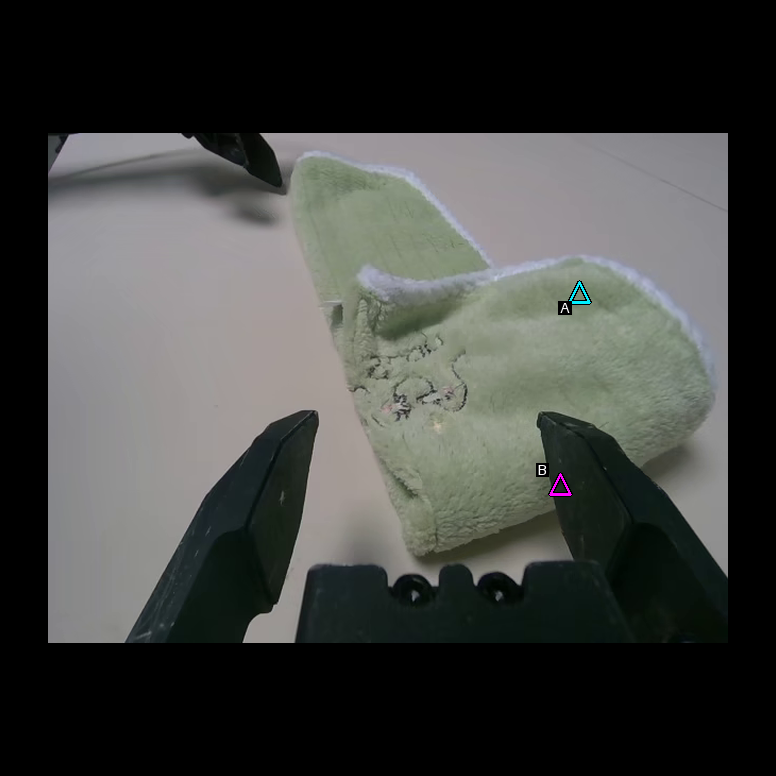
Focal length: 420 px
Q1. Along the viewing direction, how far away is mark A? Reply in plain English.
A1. 115 millimeters from the camera.

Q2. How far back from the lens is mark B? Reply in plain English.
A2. I'd estimate 94 millimeters.

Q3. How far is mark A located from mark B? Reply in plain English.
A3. Around 54 millimeters, point to point.

